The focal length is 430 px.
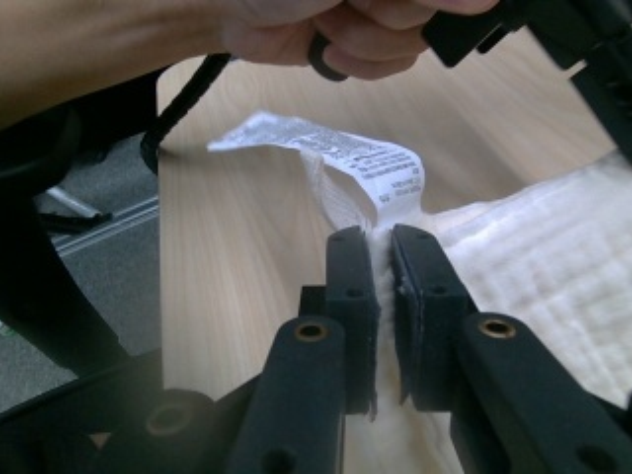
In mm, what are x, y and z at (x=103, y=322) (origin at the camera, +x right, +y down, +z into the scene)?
(-205, 83, 424)

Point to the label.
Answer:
(356, 164)

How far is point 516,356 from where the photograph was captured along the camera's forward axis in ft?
0.20

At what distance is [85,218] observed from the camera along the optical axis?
1.40 m

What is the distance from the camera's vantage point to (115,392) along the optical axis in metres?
0.37

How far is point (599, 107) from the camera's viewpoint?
129 mm

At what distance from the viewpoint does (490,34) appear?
139 mm

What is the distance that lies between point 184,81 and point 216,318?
9.83 inches

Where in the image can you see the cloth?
(613, 267)

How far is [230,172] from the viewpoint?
272 millimetres

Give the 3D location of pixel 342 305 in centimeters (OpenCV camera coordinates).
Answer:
(0.5, 1.2, 7.7)

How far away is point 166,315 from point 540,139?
0.688 feet

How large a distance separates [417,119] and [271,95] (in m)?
0.12

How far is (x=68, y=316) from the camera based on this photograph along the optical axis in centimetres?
38.7

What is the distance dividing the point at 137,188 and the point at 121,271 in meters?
0.35

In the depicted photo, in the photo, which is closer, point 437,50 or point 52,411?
point 437,50

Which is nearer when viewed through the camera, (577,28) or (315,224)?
(577,28)

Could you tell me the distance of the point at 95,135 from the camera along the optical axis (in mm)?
1603
